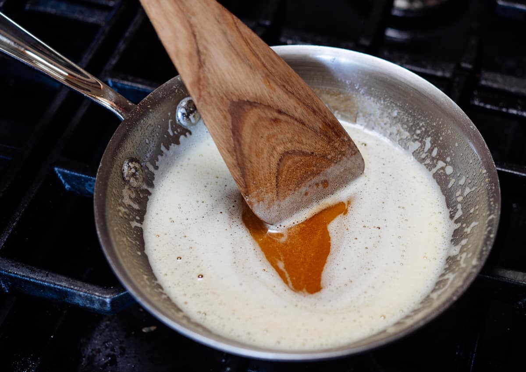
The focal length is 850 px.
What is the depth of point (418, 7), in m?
0.603
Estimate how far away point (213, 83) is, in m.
0.422
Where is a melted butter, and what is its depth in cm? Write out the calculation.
Position in the image: (254, 285)
Edge pixels: (144, 247), (447, 251)
Apparent span = √((447 - 144)² + (251 - 247)²) = 303 px
Real span ≈ 16.0 cm
Depth = focal length × real span / apparent span = 850 × 16.0 / 303 = 44.9 cm
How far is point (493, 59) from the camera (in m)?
0.598
